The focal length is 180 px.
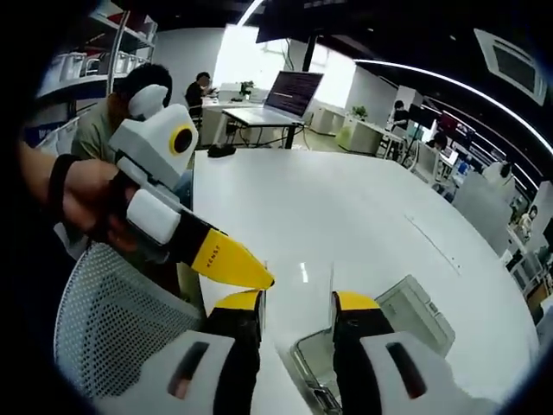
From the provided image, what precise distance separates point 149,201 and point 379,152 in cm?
505.7

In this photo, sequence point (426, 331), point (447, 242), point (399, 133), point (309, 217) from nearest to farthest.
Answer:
point (426, 331)
point (309, 217)
point (447, 242)
point (399, 133)

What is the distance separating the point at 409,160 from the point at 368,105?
2605mm

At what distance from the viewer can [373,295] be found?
0.265 meters

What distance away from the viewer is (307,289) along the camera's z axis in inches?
10.18

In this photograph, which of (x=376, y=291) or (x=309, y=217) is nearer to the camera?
(x=376, y=291)

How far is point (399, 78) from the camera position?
3.804m

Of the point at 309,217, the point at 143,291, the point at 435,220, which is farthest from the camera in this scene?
the point at 435,220

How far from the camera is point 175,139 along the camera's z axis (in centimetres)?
12.1

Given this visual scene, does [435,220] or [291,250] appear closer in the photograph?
[291,250]

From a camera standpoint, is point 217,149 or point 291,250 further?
point 217,149

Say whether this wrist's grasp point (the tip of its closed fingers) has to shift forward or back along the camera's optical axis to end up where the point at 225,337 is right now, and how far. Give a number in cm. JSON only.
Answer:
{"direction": "back", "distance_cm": 6.9}

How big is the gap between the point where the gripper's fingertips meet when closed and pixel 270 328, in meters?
0.124

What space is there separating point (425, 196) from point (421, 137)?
11.973 feet

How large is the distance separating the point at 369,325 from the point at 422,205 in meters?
0.768

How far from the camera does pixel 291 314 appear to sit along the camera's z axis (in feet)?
0.726

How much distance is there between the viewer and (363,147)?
3931 mm

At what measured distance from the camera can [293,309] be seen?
22.7 centimetres

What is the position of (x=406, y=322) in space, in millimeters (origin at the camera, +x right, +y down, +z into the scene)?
(178, 172, 201)

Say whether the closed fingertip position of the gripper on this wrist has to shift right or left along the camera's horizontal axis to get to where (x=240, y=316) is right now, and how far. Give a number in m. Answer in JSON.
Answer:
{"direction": "left", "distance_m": 0.036}

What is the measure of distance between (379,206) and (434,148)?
1881 millimetres

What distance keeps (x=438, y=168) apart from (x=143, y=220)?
7.820 ft

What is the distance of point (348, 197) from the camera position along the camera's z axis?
51.1 cm

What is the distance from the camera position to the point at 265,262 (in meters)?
0.283

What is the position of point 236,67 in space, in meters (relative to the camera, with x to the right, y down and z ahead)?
(-1.242, -3.268, 3.080)

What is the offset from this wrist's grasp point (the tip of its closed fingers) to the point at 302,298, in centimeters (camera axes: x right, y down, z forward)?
(0.6, 7.1, 11.6)

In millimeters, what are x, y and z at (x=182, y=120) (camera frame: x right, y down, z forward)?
(-90, -75, 119)
